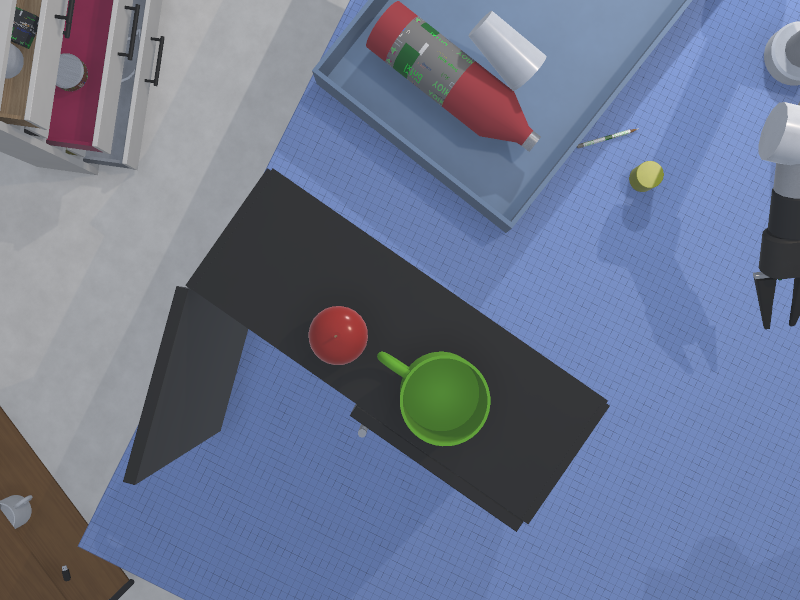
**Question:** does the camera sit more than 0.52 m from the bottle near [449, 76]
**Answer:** yes

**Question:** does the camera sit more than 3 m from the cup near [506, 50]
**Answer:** no

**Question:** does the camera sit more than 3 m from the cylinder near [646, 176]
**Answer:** no

